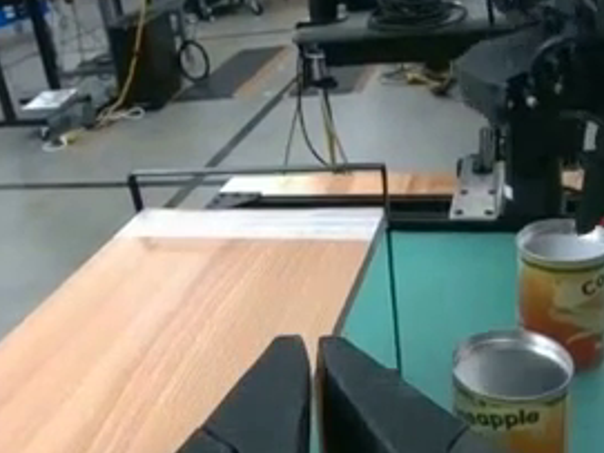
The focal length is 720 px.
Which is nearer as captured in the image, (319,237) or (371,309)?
(319,237)

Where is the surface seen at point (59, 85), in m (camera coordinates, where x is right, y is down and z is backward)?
(-1.628, -0.938, -4.727)

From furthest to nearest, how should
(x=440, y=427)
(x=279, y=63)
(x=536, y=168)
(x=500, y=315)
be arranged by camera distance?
1. (x=279, y=63)
2. (x=536, y=168)
3. (x=500, y=315)
4. (x=440, y=427)

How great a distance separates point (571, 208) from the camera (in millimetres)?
815

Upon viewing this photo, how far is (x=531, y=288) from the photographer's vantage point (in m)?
0.544

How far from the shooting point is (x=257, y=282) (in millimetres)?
445

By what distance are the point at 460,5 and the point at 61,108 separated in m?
3.601

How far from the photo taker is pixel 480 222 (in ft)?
2.550

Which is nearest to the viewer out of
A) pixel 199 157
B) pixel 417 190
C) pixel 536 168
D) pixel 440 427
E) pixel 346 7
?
pixel 440 427

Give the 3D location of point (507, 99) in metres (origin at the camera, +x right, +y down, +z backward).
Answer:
(0.122, -0.076, -0.447)

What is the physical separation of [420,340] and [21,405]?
0.355 m

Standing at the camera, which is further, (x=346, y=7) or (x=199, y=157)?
(x=199, y=157)

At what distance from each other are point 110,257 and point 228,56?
491.8 cm

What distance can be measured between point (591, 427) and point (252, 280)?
0.255 meters

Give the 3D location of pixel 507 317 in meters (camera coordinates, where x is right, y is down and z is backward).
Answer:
(0.174, 0.079, -0.631)

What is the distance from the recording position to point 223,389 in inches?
13.77

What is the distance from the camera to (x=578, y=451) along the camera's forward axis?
484 millimetres

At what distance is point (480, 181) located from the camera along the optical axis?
0.851m

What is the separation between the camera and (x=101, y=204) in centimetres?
321.9

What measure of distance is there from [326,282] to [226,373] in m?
0.098

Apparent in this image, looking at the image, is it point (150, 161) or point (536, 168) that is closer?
point (536, 168)

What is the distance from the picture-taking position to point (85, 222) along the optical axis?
120.30 inches

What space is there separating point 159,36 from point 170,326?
4460mm
